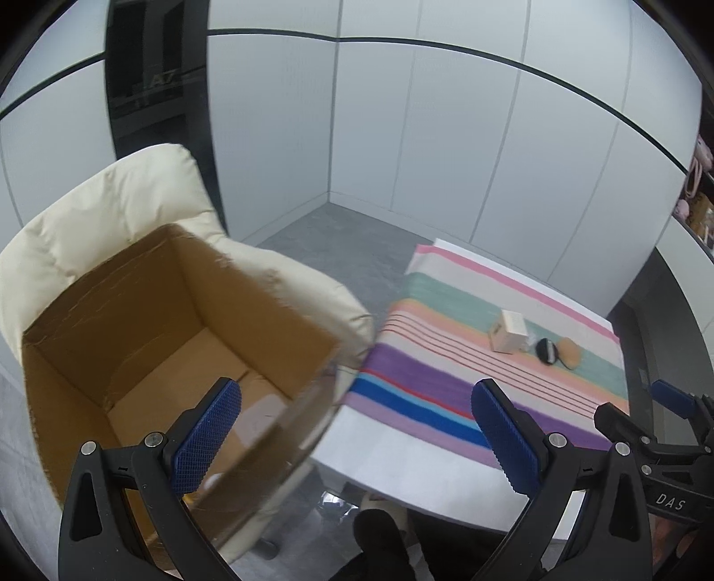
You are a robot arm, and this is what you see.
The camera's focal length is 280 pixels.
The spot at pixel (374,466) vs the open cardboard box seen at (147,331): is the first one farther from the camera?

No

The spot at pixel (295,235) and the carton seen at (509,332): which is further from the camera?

Out of the spot at pixel (295,235) and the carton seen at (509,332), the one further from the camera is the spot at pixel (295,235).

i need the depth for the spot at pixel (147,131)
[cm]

Looking through the camera, the spot at pixel (147,131) is about 163.7 cm away.

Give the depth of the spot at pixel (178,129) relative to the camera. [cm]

The spot at pixel (178,129) is at a depth of 191.5 cm.

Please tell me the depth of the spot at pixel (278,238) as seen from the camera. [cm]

In camera coordinates, the spot at pixel (278,238) has a depth of 135.8 cm.

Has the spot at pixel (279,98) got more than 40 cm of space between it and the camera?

Yes

